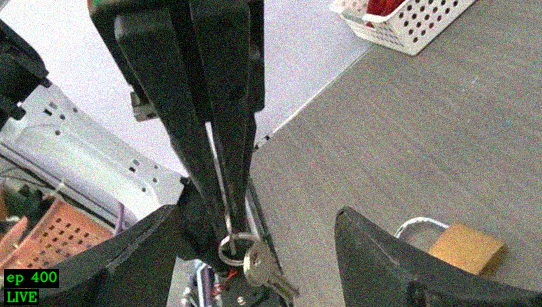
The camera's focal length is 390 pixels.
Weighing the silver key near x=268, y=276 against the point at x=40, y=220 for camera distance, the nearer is the silver key near x=268, y=276.
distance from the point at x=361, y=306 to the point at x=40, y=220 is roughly 93.8 cm
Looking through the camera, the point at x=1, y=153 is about 68.6 cm away.
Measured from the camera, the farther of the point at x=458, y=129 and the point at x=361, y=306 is the point at x=458, y=129.
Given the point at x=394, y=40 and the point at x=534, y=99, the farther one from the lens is the point at x=394, y=40.
